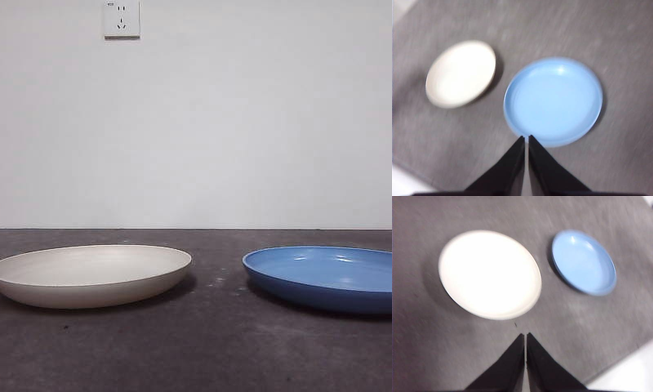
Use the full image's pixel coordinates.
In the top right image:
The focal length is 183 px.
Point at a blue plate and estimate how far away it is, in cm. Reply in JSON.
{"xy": [553, 100], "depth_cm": 39.9}
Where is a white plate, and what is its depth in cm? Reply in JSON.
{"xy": [461, 73], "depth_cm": 50.2}
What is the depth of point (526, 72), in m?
0.432
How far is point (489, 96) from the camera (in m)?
0.450
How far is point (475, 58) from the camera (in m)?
0.509
